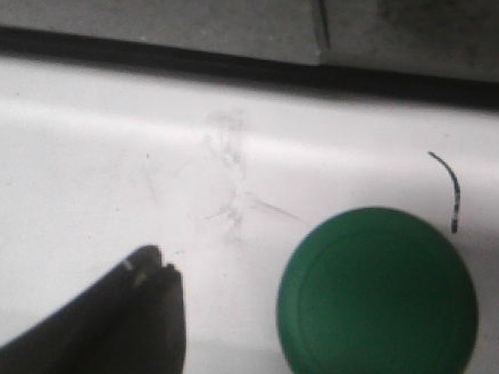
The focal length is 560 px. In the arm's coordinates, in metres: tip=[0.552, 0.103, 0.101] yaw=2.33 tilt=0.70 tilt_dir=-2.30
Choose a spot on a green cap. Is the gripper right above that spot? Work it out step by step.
Green cap: at (376, 312)
Where the gripper would land: (348, 282)
Gap right in the image ≈ 0.005 m
Gap up in the image ≈ -0.006 m
Image right, in the arm's axes = (cos(yaw), sin(yaw)) = (cos(2.33), sin(2.33)) = (-0.688, 0.725)
Image up, in the arm's axes = (-sin(yaw), cos(yaw)) = (-0.725, -0.688)
Move = gap right * image right + gap up * image up = 0.005 * (-0.688, 0.725) + (-0.006) * (-0.725, -0.688) = (0.001, 0.008) m
New position = tip + move = (0.552, 0.103) + (0.001, 0.008) = (0.553, 0.111) m
Distance to move = sqrt(0.001^2 + 0.008^2) = 0.008 m
Lined up (within 0.02 m)? 0.008 < 0.02, so yes
